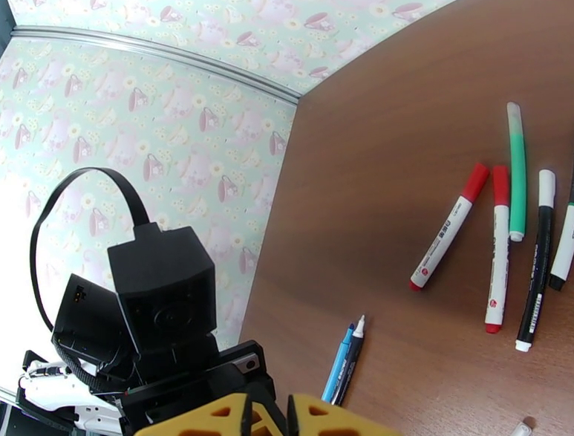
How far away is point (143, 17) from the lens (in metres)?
0.559

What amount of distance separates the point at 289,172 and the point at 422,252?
1.484 feet

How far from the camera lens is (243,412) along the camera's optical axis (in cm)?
7.2

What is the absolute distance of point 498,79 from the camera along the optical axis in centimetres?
25.1

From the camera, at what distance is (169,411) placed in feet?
0.418

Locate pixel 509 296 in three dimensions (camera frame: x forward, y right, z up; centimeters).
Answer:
(20.2, 18.7, -6.0)

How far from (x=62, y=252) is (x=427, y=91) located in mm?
799

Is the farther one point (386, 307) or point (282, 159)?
point (282, 159)

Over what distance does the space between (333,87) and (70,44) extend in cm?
72.3

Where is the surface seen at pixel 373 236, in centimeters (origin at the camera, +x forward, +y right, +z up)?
(39.4, 11.1, -2.3)

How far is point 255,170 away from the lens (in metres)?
0.805

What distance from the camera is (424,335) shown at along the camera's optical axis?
0.898 ft

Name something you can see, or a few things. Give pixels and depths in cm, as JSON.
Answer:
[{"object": "blue pen", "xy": [337, 365], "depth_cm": 35.3}]

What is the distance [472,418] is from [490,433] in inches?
1.00

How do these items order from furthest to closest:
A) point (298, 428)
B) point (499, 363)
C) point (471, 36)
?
point (471, 36), point (499, 363), point (298, 428)

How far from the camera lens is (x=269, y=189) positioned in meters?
0.820

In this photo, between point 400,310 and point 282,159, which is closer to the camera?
point 400,310

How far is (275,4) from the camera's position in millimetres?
500
